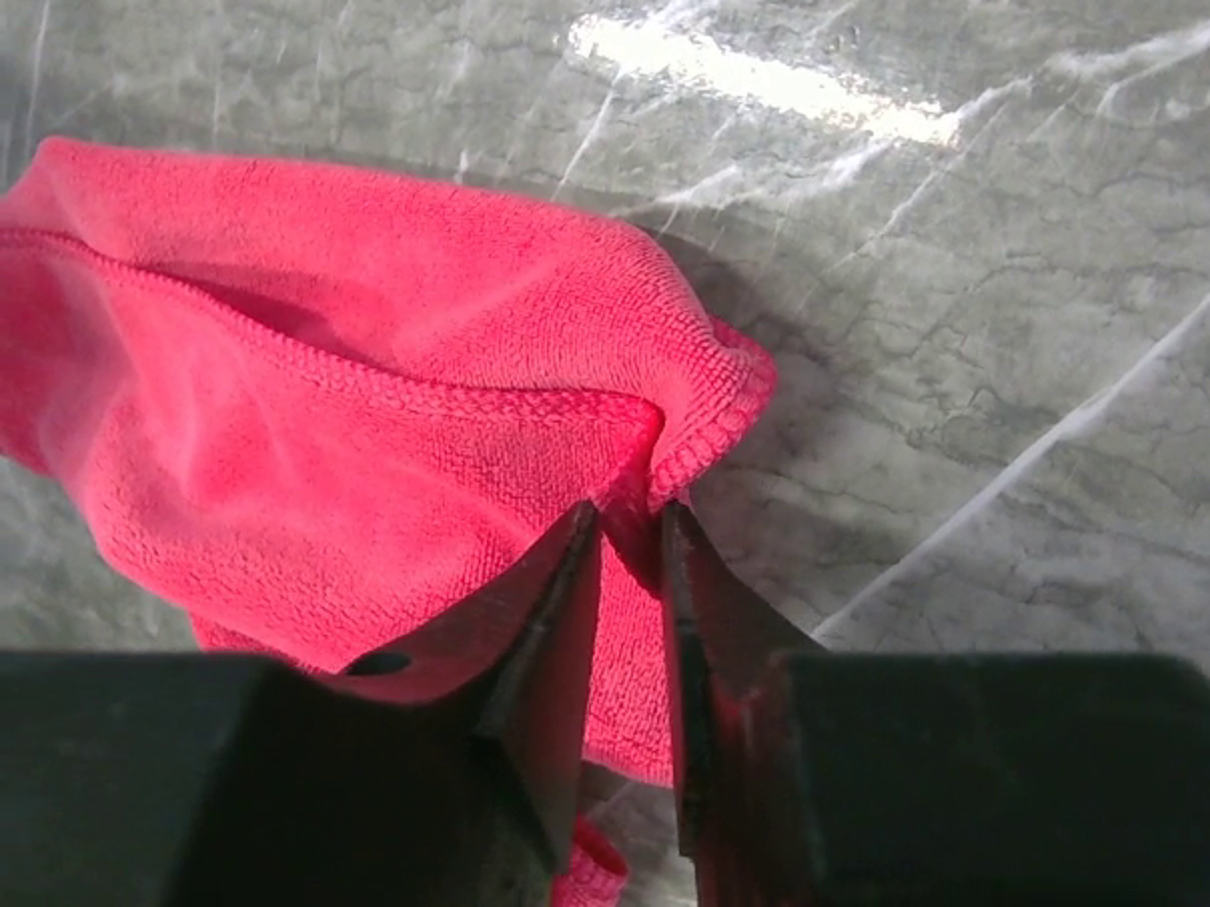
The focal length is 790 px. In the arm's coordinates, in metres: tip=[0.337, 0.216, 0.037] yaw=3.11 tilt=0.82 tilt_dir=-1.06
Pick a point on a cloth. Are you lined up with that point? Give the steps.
Cloth: at (313, 387)
Where the gripper would land if it went straight down: (628, 520)
Gap right in the picture ≈ -0.076 m
Gap up in the picture ≈ 0.022 m
Picture right, in the arm's axes = (cos(yaw), sin(yaw)) = (cos(3.11), sin(3.11)) = (-1.000, 0.032)
Picture up, in the arm's axes = (-sin(yaw), cos(yaw)) = (-0.032, -1.000)
Move = gap right × picture right + gap up × picture up = -0.076 × (-1.000, 0.032) + 0.022 × (-0.032, -1.000) = (0.075, -0.024) m
Target = tip + move = (0.337, 0.216) + (0.075, -0.024) = (0.412, 0.192) m
Distance to move = √(0.075² + (-0.024)²) = 0.079 m
Lined up (within 0.02 m)? 0.079 ≥ 0.02, so no
